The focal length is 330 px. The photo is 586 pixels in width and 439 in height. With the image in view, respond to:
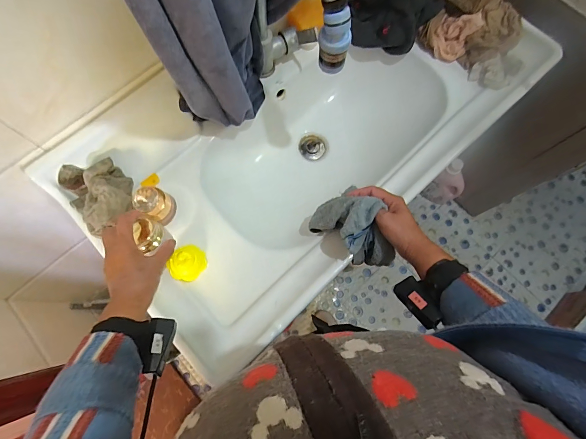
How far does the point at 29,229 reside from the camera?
664mm

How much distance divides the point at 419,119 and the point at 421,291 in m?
0.424

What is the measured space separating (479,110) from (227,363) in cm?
66.9

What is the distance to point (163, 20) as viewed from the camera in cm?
35.4

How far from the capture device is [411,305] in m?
0.451

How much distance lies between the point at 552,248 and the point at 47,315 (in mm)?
1770

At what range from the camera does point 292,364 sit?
0.231m

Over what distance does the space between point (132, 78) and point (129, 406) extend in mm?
502

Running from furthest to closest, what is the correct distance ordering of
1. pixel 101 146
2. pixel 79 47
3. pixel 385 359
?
pixel 101 146 → pixel 79 47 → pixel 385 359

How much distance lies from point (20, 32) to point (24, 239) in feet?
1.426

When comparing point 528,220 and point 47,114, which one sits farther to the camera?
point 528,220

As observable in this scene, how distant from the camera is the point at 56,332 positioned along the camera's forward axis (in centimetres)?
80.6

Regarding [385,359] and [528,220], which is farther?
[528,220]

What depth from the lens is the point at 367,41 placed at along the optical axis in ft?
2.322

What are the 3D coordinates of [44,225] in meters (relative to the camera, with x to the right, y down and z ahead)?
(-0.506, 0.012, 0.677)

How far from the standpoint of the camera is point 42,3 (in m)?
0.411

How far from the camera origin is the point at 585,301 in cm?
121.2

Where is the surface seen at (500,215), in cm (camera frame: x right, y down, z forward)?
(87.9, -1.7, 138.6)

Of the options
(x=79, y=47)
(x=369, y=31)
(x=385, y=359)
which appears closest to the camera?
(x=385, y=359)

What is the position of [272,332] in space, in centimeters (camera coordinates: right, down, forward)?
(-3.2, 17.8, 52.1)

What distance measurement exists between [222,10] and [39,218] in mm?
535

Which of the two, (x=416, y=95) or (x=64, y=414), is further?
(x=416, y=95)

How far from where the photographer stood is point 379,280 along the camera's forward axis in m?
1.317
